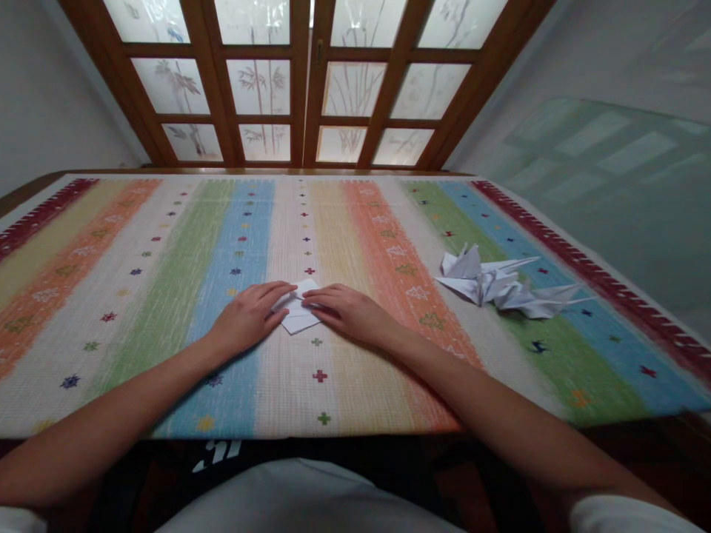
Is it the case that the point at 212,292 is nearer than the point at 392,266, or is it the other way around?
the point at 212,292

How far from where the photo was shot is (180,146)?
5.277 feet

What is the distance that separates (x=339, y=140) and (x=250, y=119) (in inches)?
28.92

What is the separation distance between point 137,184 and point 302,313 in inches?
28.18

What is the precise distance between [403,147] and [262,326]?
237.3 centimetres

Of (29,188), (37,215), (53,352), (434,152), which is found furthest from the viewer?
(434,152)

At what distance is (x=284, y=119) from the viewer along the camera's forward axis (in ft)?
5.467

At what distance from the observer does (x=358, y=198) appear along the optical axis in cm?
68.8

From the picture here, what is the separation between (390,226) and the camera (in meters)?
0.620

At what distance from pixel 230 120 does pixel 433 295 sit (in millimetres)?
2142

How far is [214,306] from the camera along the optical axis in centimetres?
34.8

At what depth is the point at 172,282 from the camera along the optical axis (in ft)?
1.177

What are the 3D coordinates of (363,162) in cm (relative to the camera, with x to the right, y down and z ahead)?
(5.1, -123.0, 216.0)

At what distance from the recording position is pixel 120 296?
1.036 ft

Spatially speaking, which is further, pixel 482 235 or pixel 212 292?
pixel 482 235

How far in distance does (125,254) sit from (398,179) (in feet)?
2.689

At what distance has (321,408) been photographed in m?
0.296

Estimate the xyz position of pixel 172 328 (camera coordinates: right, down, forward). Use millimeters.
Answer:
(-290, 134, 306)

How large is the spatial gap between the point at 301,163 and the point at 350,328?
2.240 meters

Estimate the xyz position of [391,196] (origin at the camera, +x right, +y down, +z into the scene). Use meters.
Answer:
(0.093, -0.266, 0.720)

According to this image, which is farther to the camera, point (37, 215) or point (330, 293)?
point (37, 215)

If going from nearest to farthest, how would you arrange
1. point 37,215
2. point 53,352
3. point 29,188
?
point 53,352
point 37,215
point 29,188

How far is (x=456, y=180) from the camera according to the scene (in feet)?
2.884
